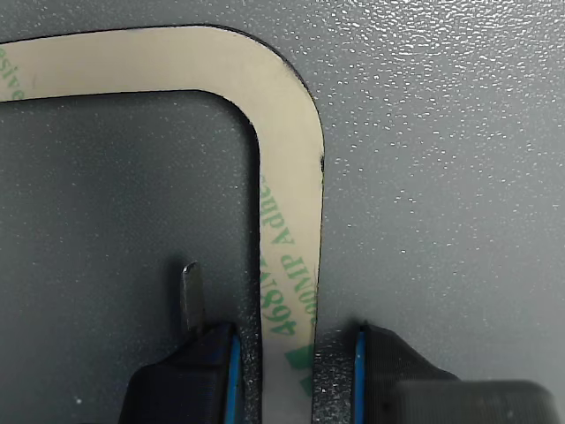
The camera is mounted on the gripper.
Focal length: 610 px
- the surface at column 363, row 89 camera distance (centimetres): 10.3
- the surface at column 128, row 26–the surface at column 463, row 108 distance (centimetres): 6.1
- d(the surface at column 454, row 44, the surface at column 425, row 164) (centimetres): 2.3
- the surface at column 454, row 44 depth value (centimetres): 10.0
